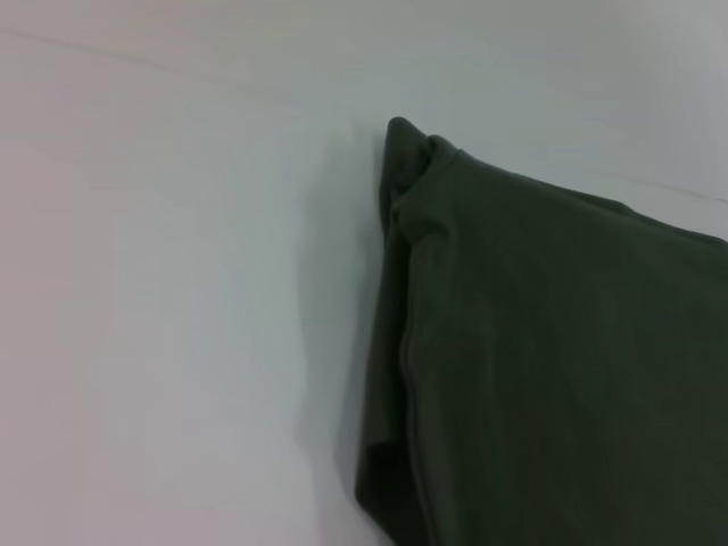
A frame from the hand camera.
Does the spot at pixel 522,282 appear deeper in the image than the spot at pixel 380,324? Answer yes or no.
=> Yes
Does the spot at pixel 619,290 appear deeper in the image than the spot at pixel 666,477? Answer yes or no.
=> Yes
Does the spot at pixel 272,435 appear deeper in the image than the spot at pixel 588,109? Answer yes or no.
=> No
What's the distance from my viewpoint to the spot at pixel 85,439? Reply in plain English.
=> That's 7.6 in.
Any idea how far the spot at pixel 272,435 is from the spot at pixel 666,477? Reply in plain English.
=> Close to 6.0 in.
